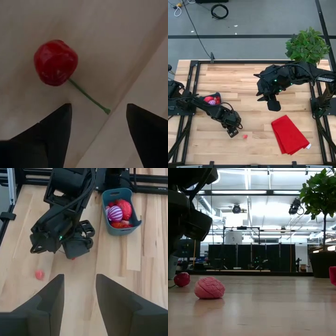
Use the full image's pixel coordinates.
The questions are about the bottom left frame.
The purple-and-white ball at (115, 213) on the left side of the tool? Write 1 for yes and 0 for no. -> 0
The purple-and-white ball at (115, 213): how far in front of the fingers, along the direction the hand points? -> 399 millimetres
